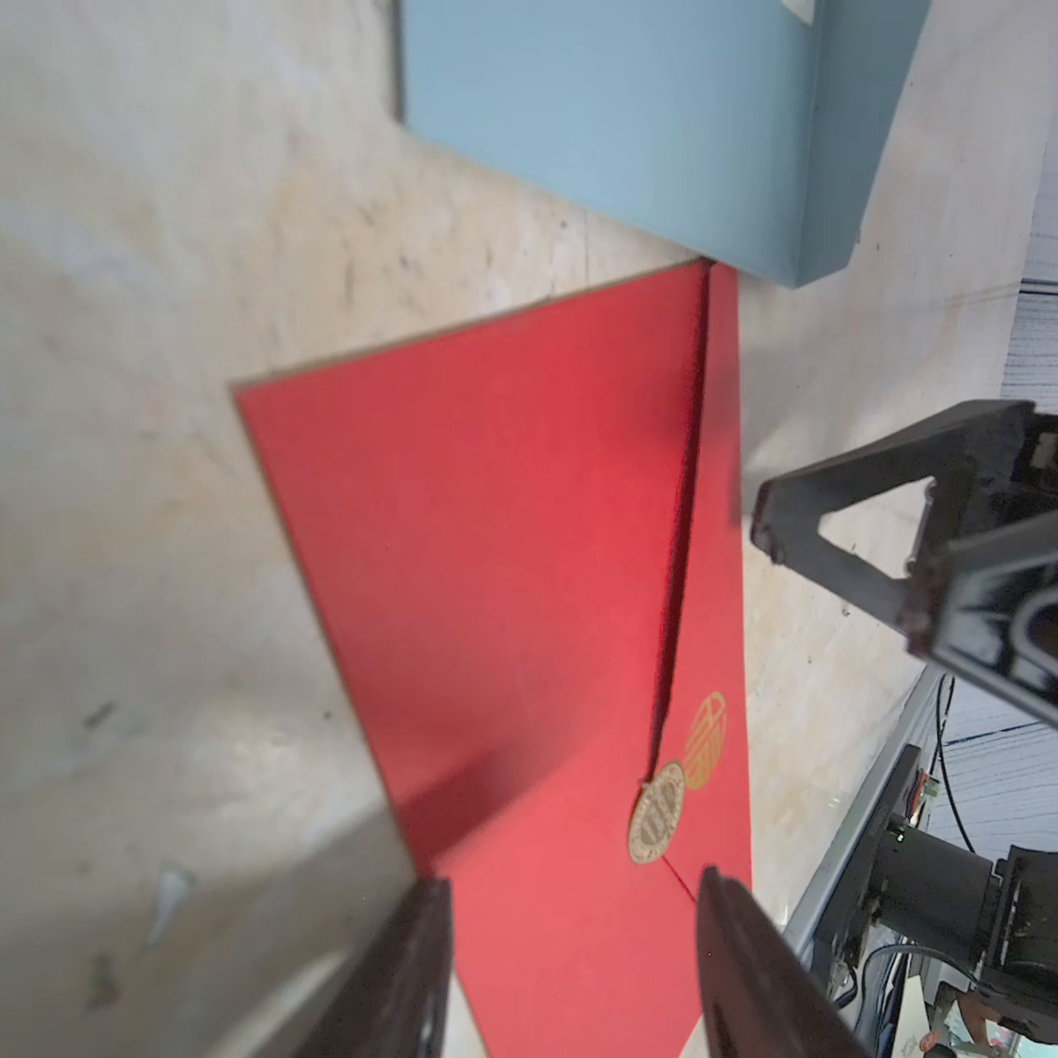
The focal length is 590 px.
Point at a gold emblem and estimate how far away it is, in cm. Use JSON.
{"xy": [659, 802], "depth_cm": 14.8}
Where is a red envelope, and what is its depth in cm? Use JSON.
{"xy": [501, 472], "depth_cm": 8.6}
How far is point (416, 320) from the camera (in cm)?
7.0
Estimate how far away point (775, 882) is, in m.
0.253
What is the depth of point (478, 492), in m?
0.083
